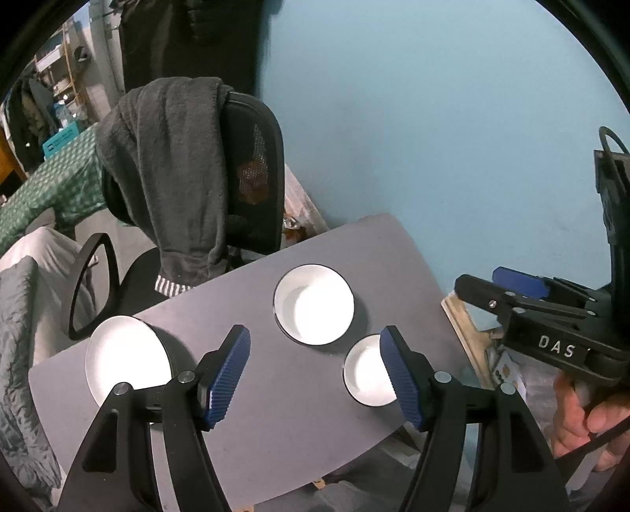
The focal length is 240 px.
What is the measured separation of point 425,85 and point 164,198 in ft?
1.641

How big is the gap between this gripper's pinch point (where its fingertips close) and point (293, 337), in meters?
0.209

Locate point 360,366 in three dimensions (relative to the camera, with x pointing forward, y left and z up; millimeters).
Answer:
(327, -66, -147)

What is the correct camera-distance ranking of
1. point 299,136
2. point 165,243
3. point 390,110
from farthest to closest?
point 299,136, point 165,243, point 390,110

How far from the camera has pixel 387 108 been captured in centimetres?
35.6

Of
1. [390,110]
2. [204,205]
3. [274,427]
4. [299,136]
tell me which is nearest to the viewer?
[274,427]

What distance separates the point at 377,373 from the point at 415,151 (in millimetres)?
366

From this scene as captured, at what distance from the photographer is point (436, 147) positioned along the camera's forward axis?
0.321 metres

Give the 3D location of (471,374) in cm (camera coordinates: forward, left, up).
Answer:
(37.6, -31.5, -22.0)

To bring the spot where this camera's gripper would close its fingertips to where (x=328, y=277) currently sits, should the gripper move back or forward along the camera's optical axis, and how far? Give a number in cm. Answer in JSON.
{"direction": "forward", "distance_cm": 21.2}

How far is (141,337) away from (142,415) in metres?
0.288

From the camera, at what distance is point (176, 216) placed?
16.89 inches

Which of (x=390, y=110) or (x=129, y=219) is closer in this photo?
(x=390, y=110)

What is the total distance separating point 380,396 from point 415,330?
0.141 meters

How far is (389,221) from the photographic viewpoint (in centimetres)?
47.0

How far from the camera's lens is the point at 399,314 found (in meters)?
0.395

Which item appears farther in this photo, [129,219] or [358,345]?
[129,219]

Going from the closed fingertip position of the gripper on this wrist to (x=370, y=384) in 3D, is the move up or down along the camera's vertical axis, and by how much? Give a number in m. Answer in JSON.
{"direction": "down", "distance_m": 0.138}

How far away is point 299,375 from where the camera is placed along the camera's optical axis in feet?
1.071

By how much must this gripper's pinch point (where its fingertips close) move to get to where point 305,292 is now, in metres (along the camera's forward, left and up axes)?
(0.229, 0.014, -0.005)

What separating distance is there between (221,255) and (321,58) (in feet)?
1.689

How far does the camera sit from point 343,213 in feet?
2.175

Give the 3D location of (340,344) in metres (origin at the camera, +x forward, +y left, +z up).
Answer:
(0.355, -0.039, -0.121)

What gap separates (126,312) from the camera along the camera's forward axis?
46.7cm

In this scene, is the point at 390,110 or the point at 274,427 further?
the point at 390,110

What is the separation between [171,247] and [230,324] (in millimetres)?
306

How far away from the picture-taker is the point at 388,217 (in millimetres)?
473
